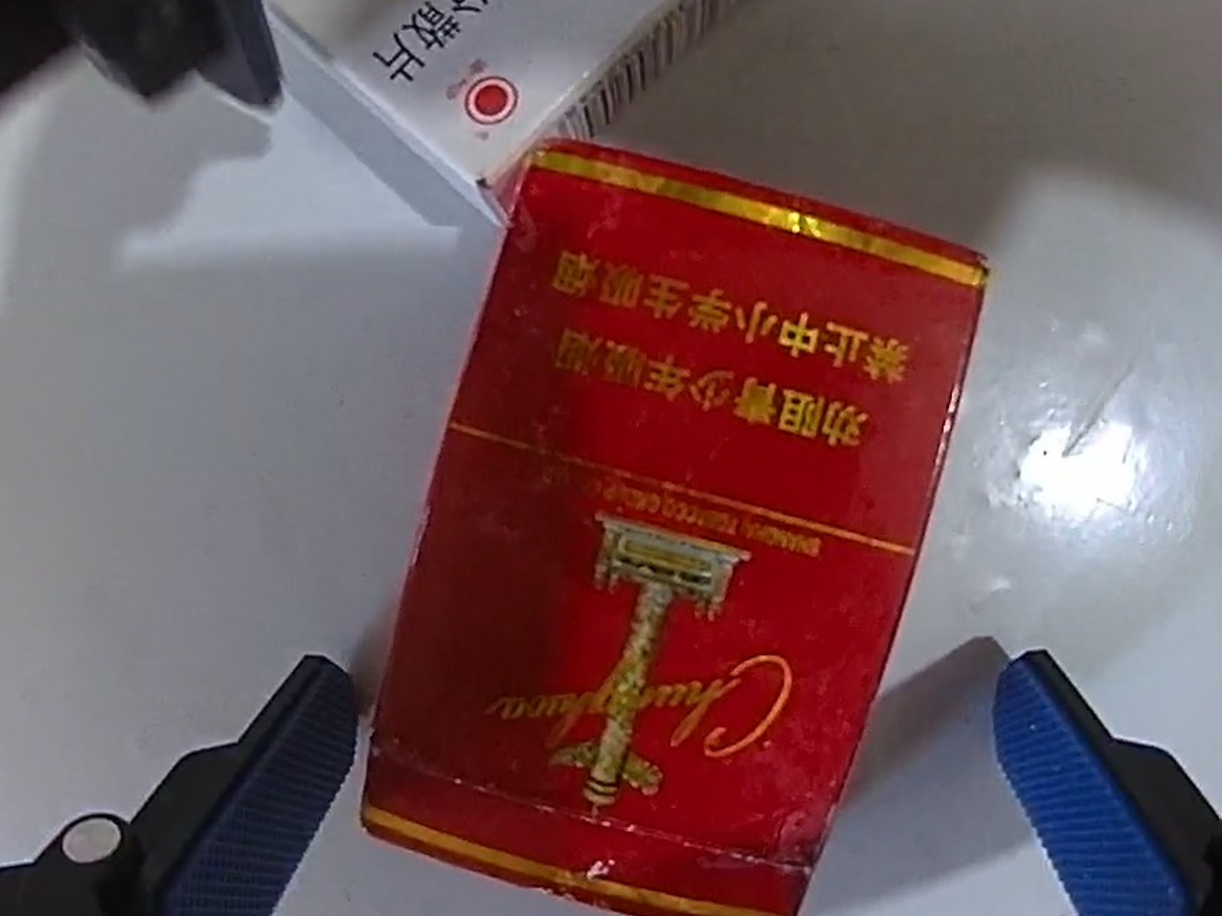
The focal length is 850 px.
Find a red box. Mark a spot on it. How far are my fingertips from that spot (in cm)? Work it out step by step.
Where the fingertips would meet: pixel (671, 649), depth ≈ 13.1 cm
Red box: pixel (710, 385), depth ≈ 9.1 cm
Forward = object depth − fingertip depth = 9.1 − 13.1 = -4.0 cm
Right of the fingertips ≈ 0.4 cm
Down from the fingertips ≈ -3.9 cm
Total distance = √(forward² + right² + down²) = √((-4.0)² + 0.4² + (-3.9)²) = 5.6 cm
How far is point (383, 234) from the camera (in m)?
0.12
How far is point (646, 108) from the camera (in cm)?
11.5
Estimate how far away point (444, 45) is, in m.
0.10
